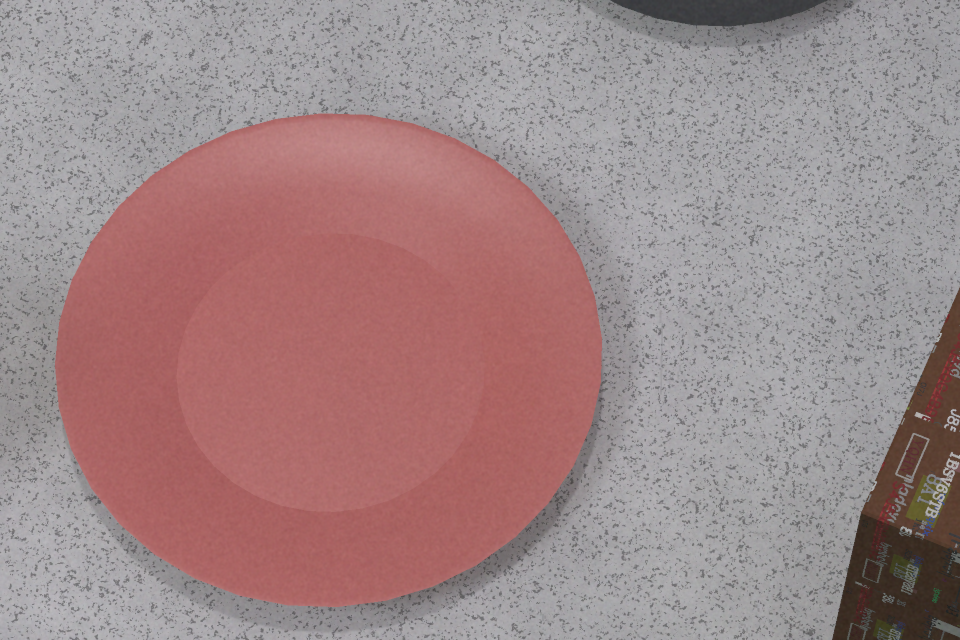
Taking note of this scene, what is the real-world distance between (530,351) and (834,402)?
0.364ft

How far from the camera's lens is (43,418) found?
1.26 meters

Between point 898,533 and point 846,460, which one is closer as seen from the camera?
point 898,533

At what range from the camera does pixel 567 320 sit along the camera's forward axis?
4.129 ft

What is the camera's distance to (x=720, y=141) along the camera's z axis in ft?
4.29

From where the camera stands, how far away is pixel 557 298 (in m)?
1.26

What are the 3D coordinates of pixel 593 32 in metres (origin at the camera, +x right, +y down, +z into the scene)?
(0.043, -0.109, 1.330)

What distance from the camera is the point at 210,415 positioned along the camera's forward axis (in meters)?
1.26

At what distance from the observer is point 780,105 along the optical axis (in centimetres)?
131.6

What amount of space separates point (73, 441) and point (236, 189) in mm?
117

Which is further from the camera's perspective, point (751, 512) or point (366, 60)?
point (366, 60)

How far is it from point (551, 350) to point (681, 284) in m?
0.06

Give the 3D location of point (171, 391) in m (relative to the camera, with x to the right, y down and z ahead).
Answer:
(-0.111, 0.026, 1.260)

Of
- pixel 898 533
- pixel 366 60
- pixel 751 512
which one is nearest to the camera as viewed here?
pixel 898 533

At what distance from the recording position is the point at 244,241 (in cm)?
128.5

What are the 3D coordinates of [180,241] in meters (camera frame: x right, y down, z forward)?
(-0.109, -0.029, 1.279)

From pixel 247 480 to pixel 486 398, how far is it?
91 mm

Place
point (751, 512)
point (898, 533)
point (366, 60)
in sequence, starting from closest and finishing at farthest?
point (898, 533) → point (751, 512) → point (366, 60)

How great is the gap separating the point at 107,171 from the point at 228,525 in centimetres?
15.6

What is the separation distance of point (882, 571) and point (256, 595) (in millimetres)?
237

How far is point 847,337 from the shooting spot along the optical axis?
1273 millimetres

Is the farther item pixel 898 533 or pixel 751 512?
pixel 751 512

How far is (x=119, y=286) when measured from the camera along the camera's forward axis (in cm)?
126.8
